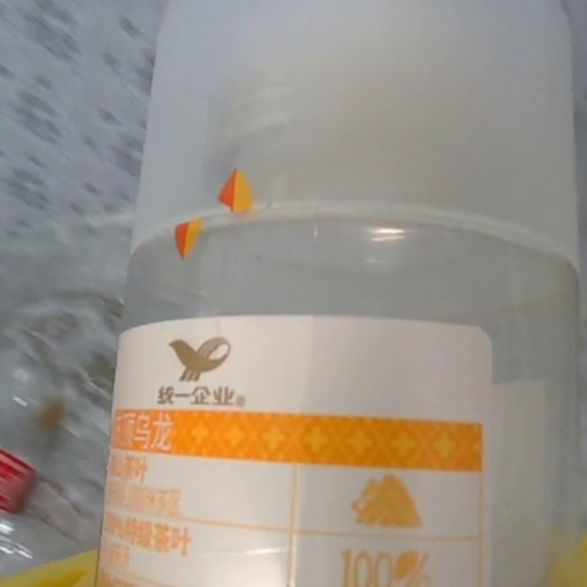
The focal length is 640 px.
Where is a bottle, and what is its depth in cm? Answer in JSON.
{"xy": [342, 517], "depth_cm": 5.5}
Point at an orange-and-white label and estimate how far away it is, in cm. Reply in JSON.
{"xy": [296, 550], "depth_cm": 5.5}
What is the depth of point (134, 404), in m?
0.068
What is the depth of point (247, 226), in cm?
6.5
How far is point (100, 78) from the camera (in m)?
0.517
